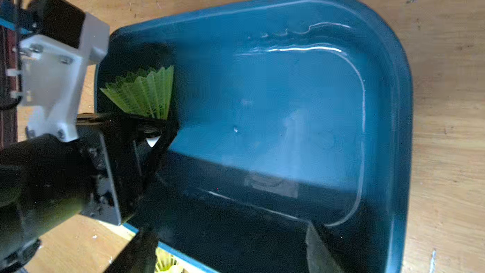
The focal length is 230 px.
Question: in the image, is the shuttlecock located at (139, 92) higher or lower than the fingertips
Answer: Higher.

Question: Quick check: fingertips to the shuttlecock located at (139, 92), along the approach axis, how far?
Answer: 0.134 m.

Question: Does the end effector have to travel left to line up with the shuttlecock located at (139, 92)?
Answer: Yep.

